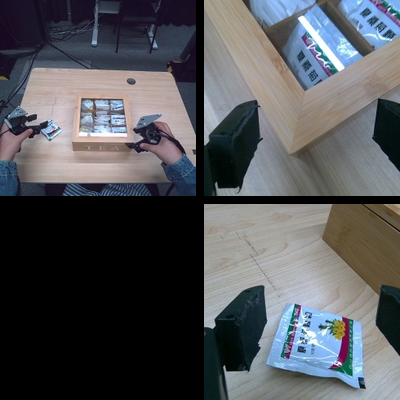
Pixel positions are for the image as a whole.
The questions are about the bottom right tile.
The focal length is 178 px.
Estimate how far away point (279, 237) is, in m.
0.250
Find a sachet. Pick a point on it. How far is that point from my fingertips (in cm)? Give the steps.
Where the fingertips would meet: at (325, 305), depth ~ 11.2 cm
Sachet: at (317, 345), depth ~ 15.7 cm
Forward = object depth - fingertip depth = 15.7 - 11.2 = 4.5 cm
Right of the fingertips ~ -0.4 cm
Down from the fingertips ~ 3.6 cm
Straight-line distance = sqrt(forward**2 + right**2 + down**2) = sqrt(4.5**2 + (-0.4)**2 + 3.6**2) = 5.8 cm
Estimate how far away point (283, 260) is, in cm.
22.4
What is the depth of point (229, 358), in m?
0.075
